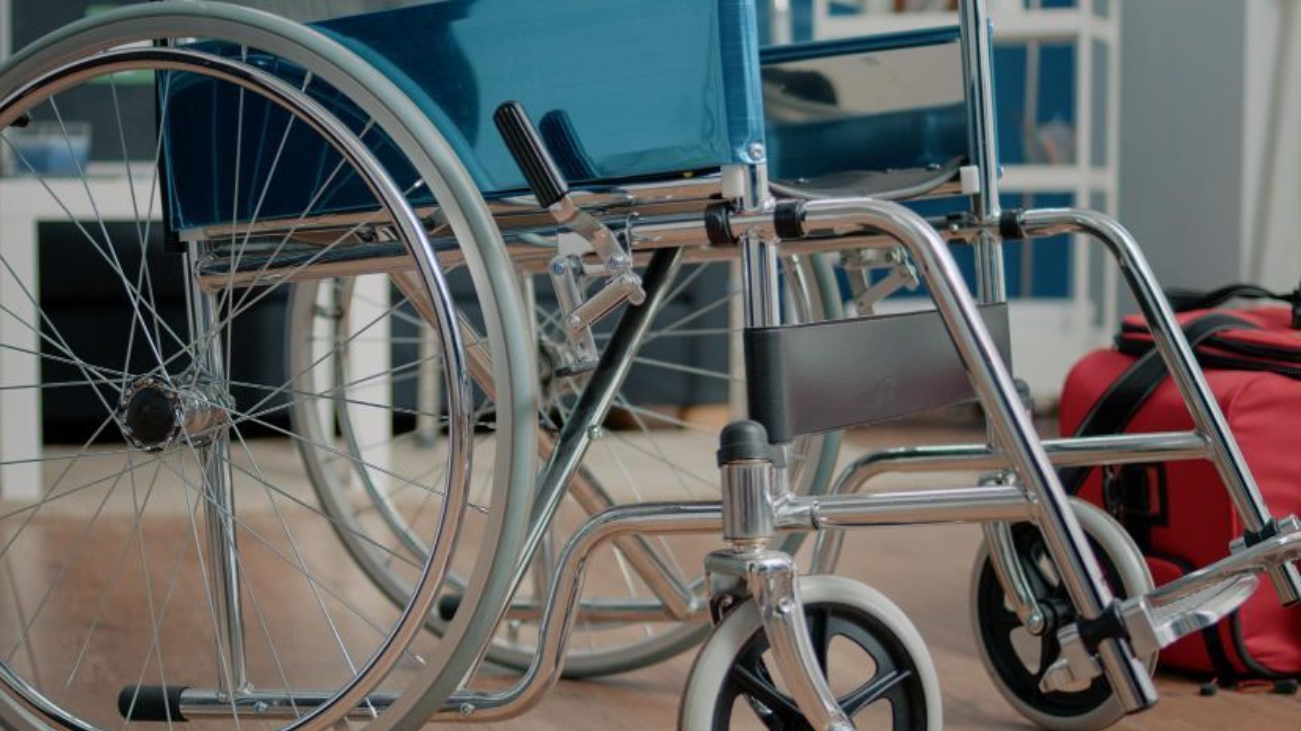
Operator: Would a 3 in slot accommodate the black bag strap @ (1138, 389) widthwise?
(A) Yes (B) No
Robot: A
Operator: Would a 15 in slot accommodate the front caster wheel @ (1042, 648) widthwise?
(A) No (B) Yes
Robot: B
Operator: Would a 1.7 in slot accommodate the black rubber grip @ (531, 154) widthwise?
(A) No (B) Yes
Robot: B
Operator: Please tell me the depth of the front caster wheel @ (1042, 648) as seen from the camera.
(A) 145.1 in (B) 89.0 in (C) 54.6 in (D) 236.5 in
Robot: B
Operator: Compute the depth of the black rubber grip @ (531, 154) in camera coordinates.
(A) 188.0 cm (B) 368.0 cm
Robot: A
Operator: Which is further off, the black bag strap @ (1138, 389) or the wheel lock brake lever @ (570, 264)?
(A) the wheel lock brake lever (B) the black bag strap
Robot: B
